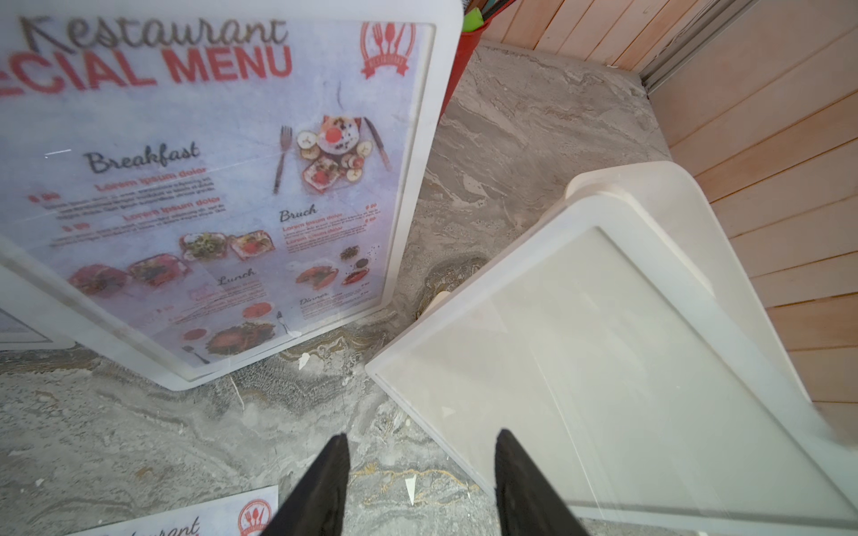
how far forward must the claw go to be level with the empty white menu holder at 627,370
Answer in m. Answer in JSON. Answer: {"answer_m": 0.026}
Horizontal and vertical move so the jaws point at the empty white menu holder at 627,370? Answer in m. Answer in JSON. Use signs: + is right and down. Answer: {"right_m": 0.080, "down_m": -0.004}
